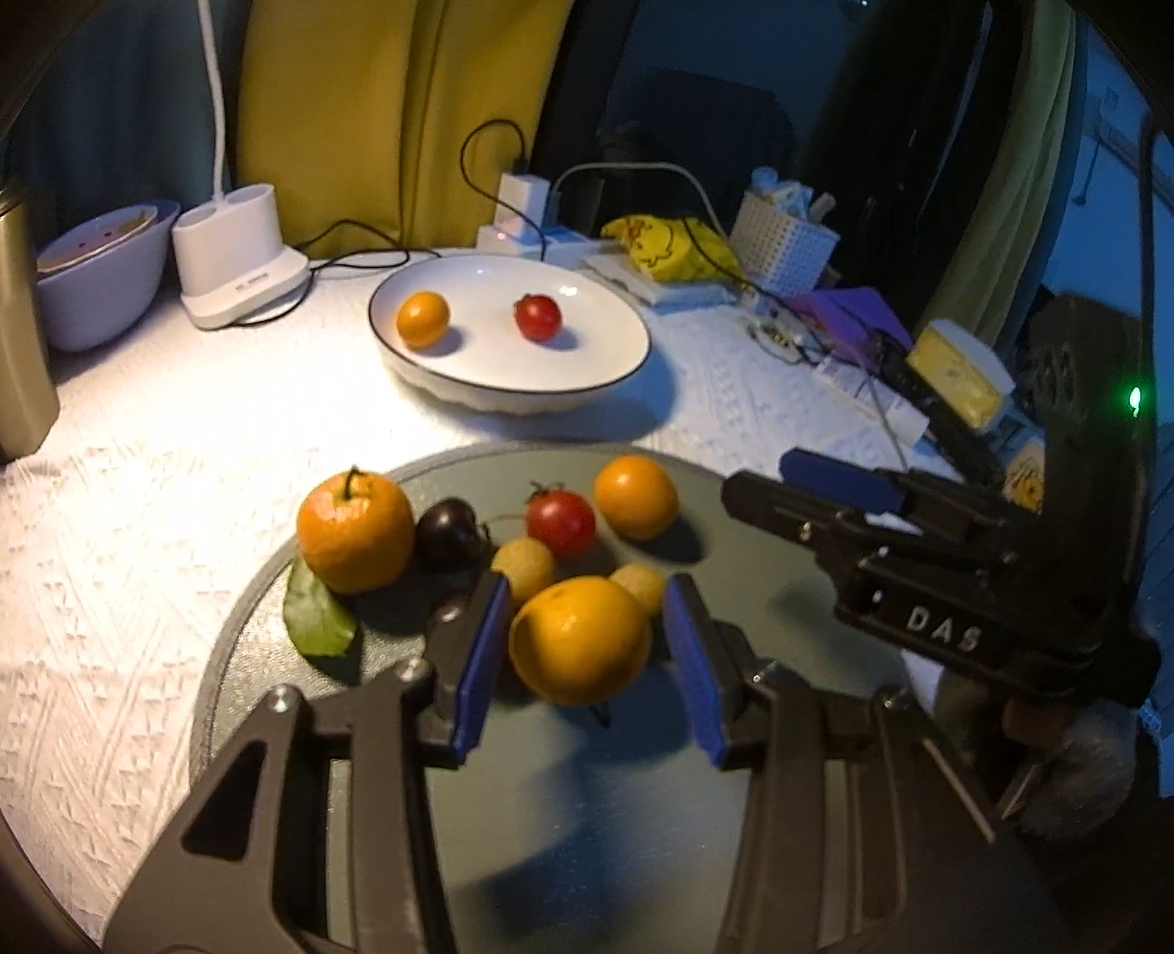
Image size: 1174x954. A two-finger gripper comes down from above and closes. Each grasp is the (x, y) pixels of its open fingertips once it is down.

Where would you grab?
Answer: [[491, 607], [649, 707]]

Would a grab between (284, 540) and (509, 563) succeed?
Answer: Yes

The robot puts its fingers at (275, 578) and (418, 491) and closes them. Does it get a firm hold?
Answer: Yes

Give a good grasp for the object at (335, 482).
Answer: [[350, 641], [395, 480]]

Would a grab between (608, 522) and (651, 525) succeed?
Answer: No

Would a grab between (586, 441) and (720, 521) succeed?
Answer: No

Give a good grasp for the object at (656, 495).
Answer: [[571, 503], [682, 529]]

